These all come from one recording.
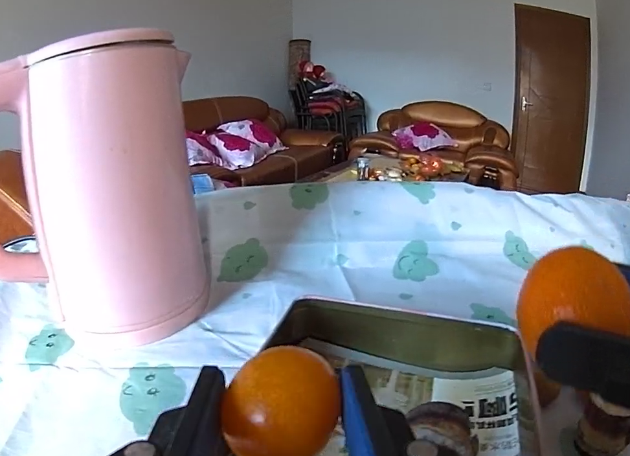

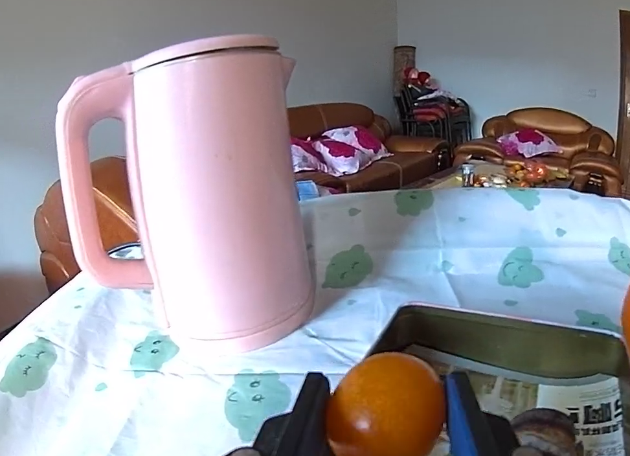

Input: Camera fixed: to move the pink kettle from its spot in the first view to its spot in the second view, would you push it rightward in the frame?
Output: yes
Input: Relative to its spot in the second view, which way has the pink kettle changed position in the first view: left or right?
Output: left
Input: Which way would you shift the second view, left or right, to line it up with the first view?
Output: left
